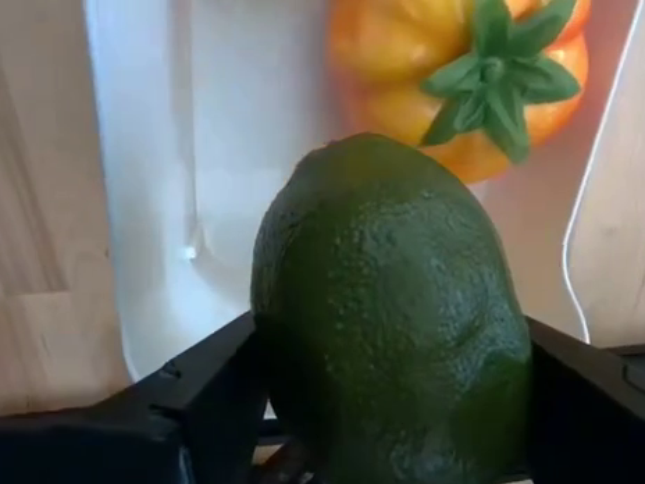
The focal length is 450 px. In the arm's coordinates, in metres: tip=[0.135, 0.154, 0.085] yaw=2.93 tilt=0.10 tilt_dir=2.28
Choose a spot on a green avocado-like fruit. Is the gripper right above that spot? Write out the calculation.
Green avocado-like fruit: pixel (392, 324)
Going straight down, the gripper lands at: (387, 328)
Offset right in the picture ≈ -0.006 m
Offset up in the picture ≈ 0.021 m
Picture right, in the arm's axes = (cos(yaw), sin(yaw)) = (cos(2.93), sin(2.93)) = (-0.978, 0.210)
Picture up, in the arm's axes = (-sin(yaw), cos(yaw)) = (-0.210, -0.978)
Move = offset right × picture right + offset up × picture up = -0.006 × (-0.978, 0.210) + 0.021 × (-0.210, -0.978) = (0.001, -0.022) m
Goal = tip + move = (0.135, 0.154) + (0.001, -0.022) = (0.136, 0.132) m
Distance to move = √(0.001² + (-0.022)²) = 0.022 m
Lined up (within 0.02 m)? 0.022 ≥ 0.02, so no
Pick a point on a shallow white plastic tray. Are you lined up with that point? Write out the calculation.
Shallow white plastic tray: pixel (216, 110)
Going straight down, the gripper lands at: (387, 328)
Offset right in the picture ≈ -0.052 m
Offset up in the picture ≈ 0.040 m
Picture right, in the arm's axes = (cos(yaw), sin(yaw)) = (cos(2.93), sin(2.93)) = (-0.978, 0.210)
Picture up, in the arm's axes = (-sin(yaw), cos(yaw)) = (-0.210, -0.978)
Move = offset right × picture right + offset up × picture up = -0.052 × (-0.978, 0.210) + 0.040 × (-0.210, -0.978) = (0.042, -0.050) m
Goal = tip + move = (0.135, 0.154) + (0.042, -0.050) = (0.177, 0.104) m
Distance to move = √(0.042² + (-0.050)²) = 0.065 m
Lined up (within 0.02 m)? 0.065 ≥ 0.02, so no
